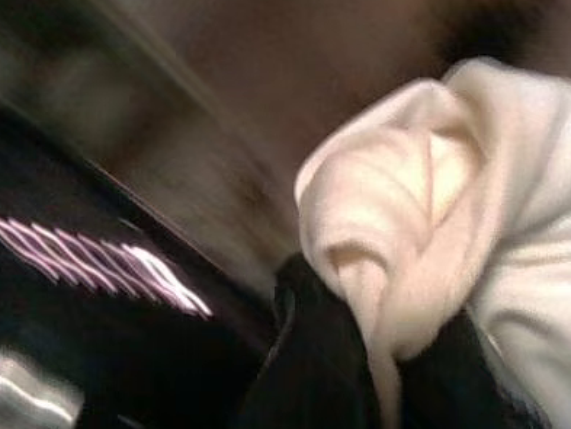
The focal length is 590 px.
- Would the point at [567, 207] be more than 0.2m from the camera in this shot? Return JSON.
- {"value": false}
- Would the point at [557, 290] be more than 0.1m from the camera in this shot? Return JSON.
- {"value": false}
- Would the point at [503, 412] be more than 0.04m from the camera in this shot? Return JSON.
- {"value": true}
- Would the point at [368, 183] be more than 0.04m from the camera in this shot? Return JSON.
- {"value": true}
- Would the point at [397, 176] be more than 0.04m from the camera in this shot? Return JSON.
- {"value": true}
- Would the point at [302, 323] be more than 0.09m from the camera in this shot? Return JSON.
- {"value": false}
